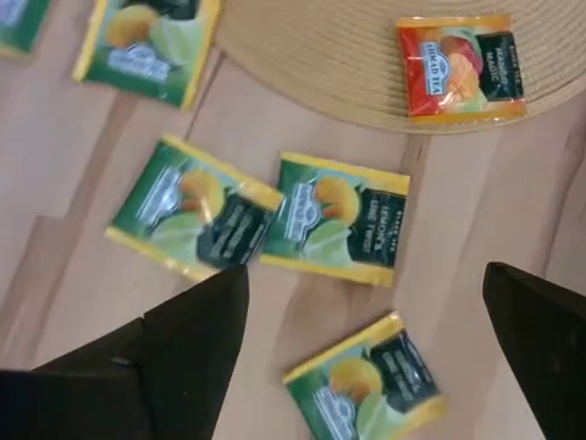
For someone standing behind the camera and facing the same way, is the green-yellow tea sachet at pixel (195,215) to their left or right of the green-yellow lemon sachet at pixel (363,390)? -> left
If the green-yellow tea sachet at pixel (195,215) were shoved straight toward the green-yellow lemon sachet at pixel (363,390), which way would it slide in the camera's view, right or left? -> right
